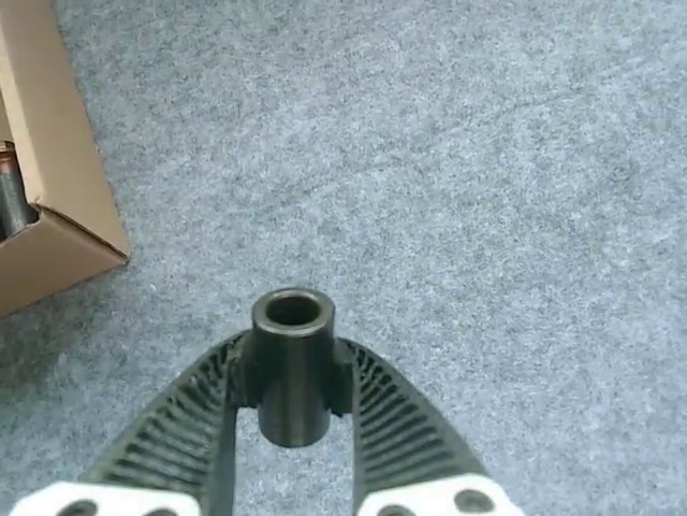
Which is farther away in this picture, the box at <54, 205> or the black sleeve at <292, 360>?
The box.

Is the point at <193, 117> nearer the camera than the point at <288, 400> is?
Nope.

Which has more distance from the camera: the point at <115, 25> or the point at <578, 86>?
The point at <115, 25>.

